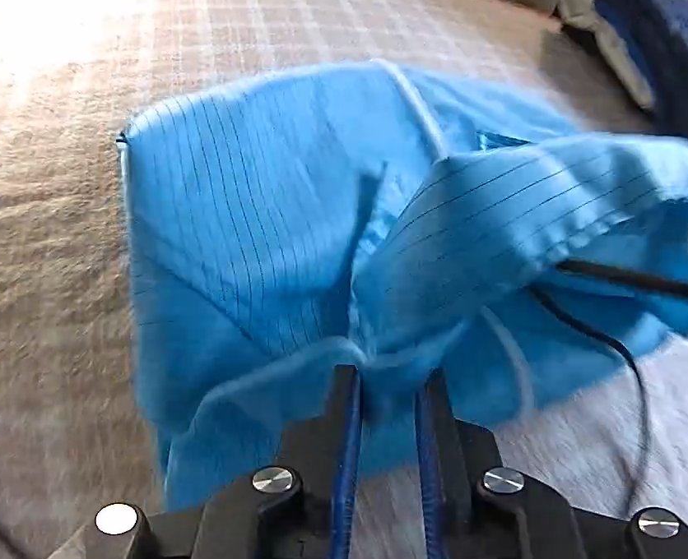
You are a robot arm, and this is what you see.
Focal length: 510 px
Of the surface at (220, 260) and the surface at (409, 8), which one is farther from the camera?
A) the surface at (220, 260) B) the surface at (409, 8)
B

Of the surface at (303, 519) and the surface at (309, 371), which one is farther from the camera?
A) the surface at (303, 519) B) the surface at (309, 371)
B

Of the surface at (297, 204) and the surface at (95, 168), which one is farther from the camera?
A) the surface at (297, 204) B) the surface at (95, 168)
B

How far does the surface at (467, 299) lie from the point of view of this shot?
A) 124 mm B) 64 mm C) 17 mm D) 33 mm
A

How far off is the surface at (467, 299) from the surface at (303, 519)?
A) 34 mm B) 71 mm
B

